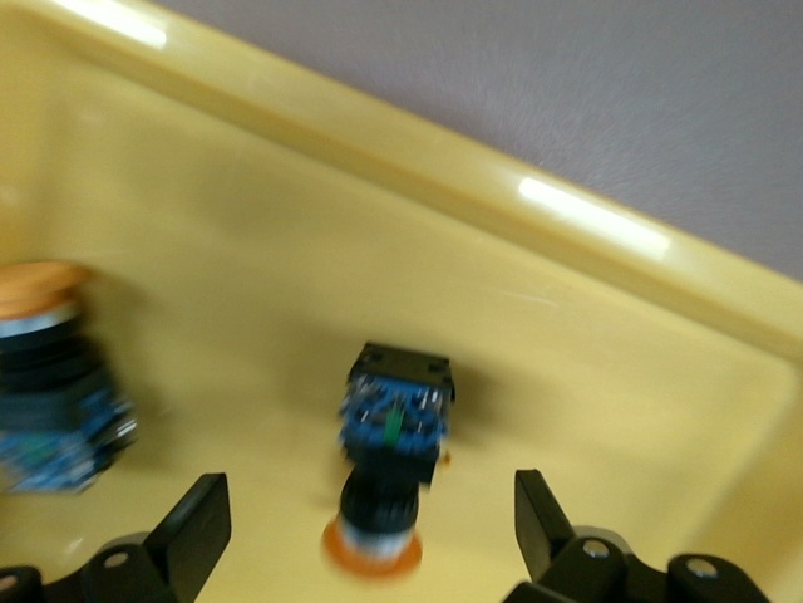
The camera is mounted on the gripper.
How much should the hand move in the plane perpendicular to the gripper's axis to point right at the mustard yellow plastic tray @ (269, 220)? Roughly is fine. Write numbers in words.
Left: four centimetres and up: nine centimetres.
